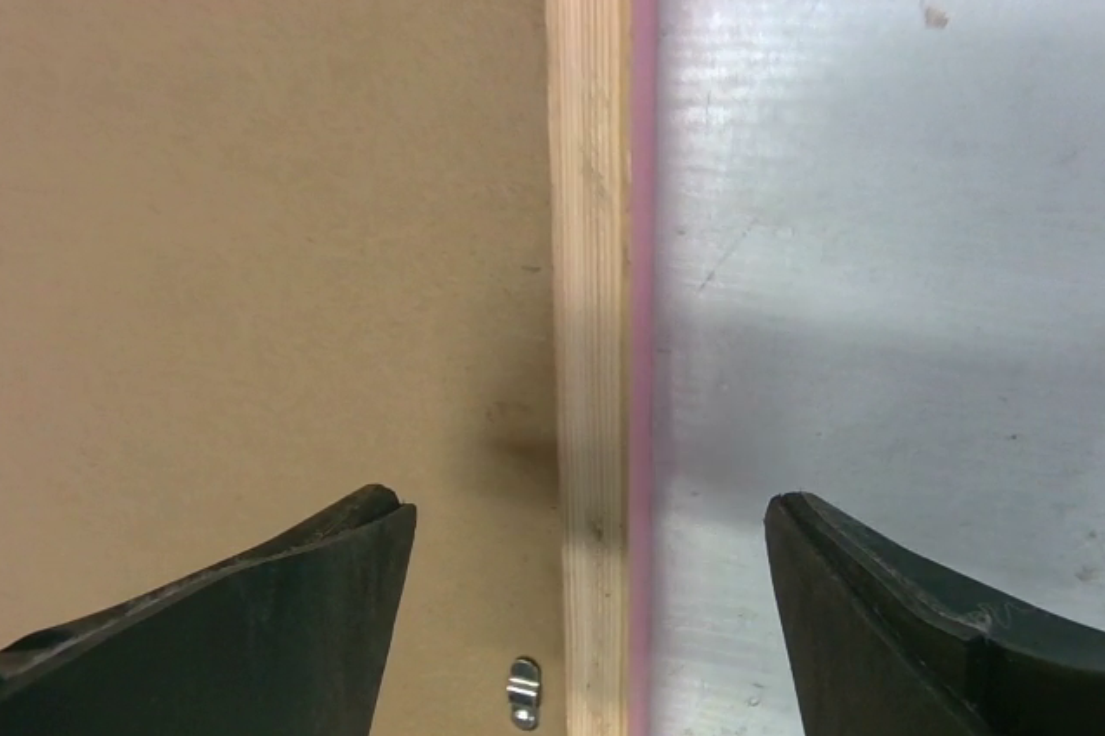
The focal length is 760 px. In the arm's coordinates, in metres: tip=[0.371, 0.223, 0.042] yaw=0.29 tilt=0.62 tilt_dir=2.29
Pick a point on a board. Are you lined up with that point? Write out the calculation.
Board: at (217, 254)
Going straight down, the gripper lands at: (602, 476)
Error right in the image ≈ -0.102 m
Error up in the image ≈ 0.043 m
Image right, in the arm's axes = (cos(yaw), sin(yaw)) = (cos(0.29), sin(0.29)) = (0.958, 0.286)
Image up, in the arm's axes = (-sin(yaw), cos(yaw)) = (-0.286, 0.958)
Move = error right · image right + error up · image up = -0.102 · (0.958, 0.286) + 0.043 · (-0.286, 0.958) = (-0.110, 0.012) m
New position = tip + move = (0.371, 0.223) + (-0.110, 0.012) = (0.261, 0.235) m
Distance to move = √((-0.110)² + 0.012²) = 0.111 m
Lined up (within 0.02 m)? 0.111 ≥ 0.02, so no
